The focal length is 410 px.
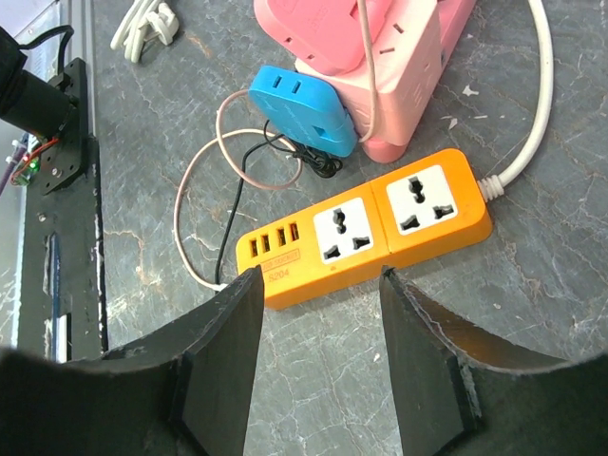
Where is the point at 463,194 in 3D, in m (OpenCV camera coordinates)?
(0.086, -0.018, 0.217)

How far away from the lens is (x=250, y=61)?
1.293ft

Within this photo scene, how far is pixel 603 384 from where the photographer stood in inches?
1.33

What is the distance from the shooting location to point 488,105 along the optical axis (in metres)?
0.259

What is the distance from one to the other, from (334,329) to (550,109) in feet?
0.616

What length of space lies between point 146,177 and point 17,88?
0.185m

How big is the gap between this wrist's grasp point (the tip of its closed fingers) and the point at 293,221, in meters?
0.119

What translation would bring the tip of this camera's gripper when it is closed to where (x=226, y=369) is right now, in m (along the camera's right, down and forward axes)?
(-0.024, 0.014, -0.057)

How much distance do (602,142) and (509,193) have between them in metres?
0.055

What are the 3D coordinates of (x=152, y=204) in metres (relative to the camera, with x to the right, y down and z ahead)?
(-0.142, -0.022, 0.394)

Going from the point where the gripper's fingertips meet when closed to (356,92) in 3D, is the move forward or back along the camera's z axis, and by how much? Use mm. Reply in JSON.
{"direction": "forward", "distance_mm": 58}

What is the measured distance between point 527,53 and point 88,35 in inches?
22.58

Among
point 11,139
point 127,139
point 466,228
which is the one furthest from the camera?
point 11,139

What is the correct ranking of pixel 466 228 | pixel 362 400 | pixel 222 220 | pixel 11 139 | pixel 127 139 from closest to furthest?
pixel 466 228 < pixel 362 400 < pixel 222 220 < pixel 127 139 < pixel 11 139

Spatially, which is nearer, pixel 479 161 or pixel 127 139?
pixel 479 161

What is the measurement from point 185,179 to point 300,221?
0.164m

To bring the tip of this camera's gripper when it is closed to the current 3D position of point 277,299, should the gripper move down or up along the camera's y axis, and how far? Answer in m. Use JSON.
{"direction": "down", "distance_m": 0.029}

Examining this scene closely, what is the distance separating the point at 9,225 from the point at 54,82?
19.5 centimetres

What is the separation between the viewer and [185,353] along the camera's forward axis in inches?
2.91

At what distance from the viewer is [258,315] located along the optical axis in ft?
0.449

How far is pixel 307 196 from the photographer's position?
307mm

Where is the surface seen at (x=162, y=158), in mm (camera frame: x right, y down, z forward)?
(-138, -68, 410)

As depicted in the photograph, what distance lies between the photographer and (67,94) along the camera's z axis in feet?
1.743

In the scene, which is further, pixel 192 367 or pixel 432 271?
pixel 432 271

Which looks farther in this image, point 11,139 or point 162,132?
point 11,139

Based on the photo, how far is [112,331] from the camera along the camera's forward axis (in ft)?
1.191

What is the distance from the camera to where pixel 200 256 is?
340 millimetres
